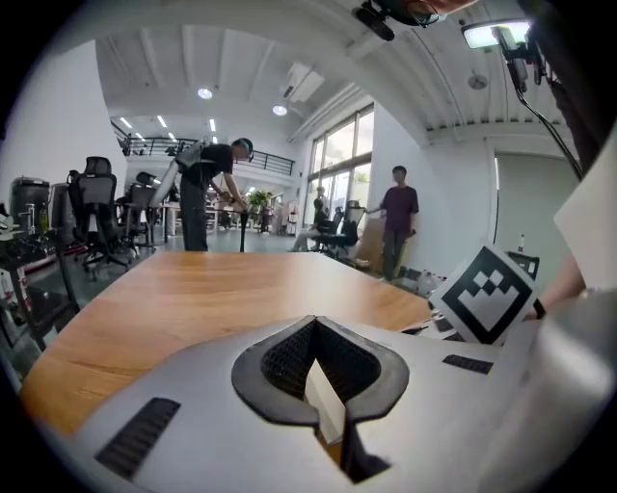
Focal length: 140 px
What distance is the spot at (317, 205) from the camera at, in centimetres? Close to 312.5 cm.
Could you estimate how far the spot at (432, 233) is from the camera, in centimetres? Close to 198.4 cm.
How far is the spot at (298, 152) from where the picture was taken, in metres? That's 6.172 m.
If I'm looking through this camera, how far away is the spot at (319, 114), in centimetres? Around 409.3 cm.
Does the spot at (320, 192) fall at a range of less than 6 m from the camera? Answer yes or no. Yes.
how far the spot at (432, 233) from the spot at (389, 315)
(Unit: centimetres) About 239.9 cm.
